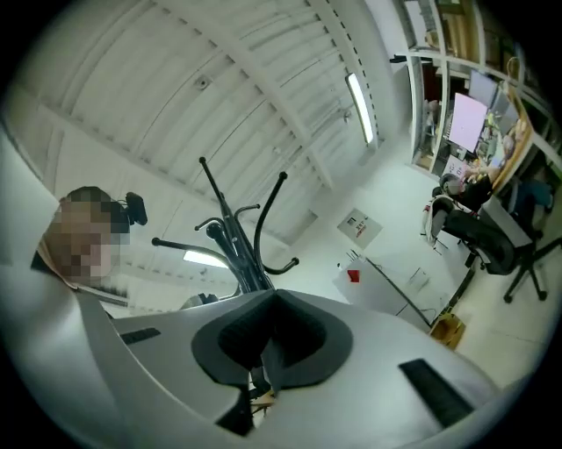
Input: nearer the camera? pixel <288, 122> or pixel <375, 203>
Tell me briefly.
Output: Should be pixel <288, 122>.
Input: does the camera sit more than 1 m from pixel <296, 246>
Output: yep
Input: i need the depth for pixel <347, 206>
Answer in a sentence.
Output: I'd estimate 2.19 m.
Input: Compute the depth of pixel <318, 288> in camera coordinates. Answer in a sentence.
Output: The camera is 2.13 m from pixel <318, 288>.
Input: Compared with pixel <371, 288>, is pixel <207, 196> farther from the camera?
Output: yep
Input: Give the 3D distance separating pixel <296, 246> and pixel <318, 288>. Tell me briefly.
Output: Somewhere around 0.94 m.
